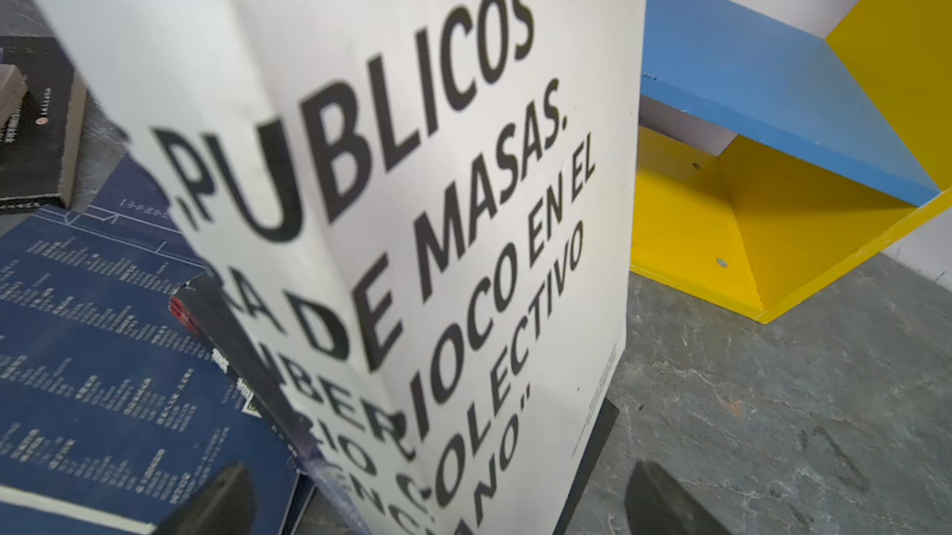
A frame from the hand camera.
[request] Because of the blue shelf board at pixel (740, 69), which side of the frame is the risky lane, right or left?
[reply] right
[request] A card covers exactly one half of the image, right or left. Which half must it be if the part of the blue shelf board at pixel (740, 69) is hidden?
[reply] right
